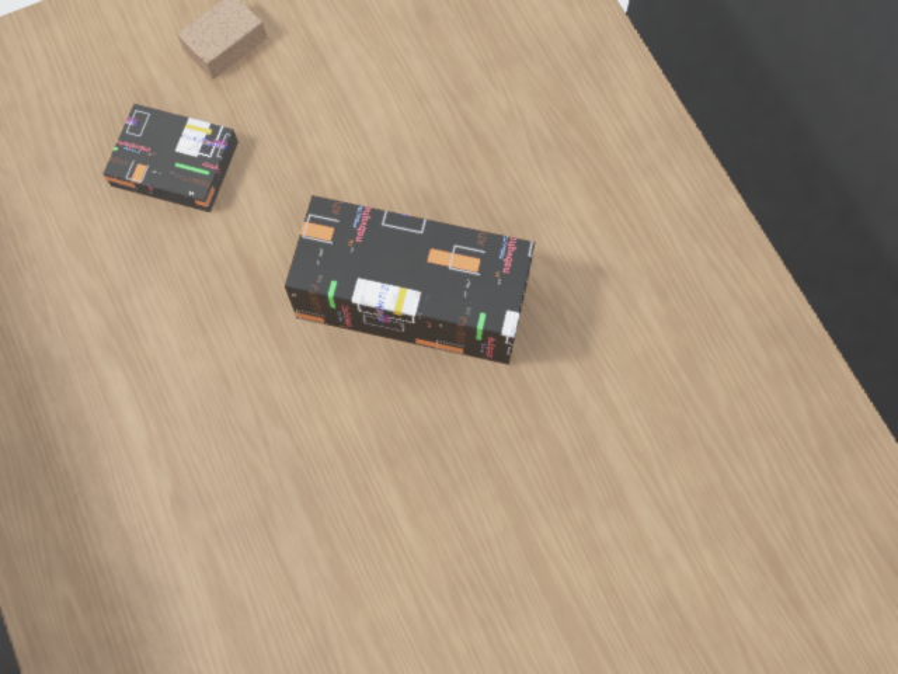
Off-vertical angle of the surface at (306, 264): 90 deg
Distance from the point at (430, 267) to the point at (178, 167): 24.2 cm
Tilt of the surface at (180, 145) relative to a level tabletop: 0 deg
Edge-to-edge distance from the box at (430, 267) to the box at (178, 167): 9.6 cm
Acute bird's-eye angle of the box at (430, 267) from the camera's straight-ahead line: 77 deg
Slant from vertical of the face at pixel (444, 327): 1 deg
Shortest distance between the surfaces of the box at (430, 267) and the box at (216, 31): 17.9 cm
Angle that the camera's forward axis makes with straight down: 19 deg
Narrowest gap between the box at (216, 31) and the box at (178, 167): 5.3 cm
